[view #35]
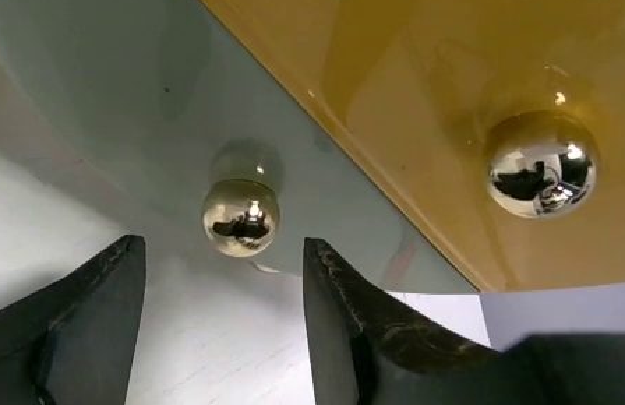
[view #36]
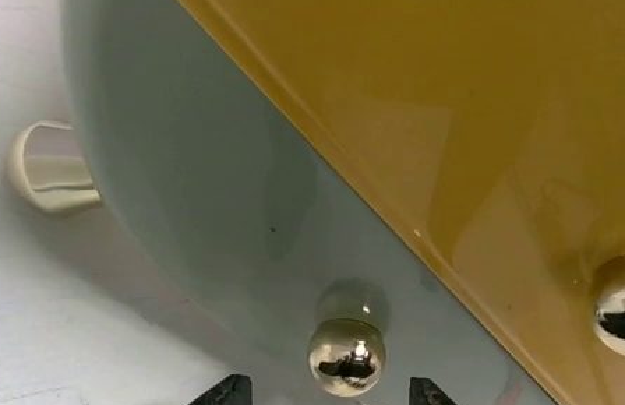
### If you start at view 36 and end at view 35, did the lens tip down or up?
Down.

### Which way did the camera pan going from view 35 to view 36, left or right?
Left.

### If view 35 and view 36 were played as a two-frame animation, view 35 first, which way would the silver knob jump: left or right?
Right.

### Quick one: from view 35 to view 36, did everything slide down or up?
Down.

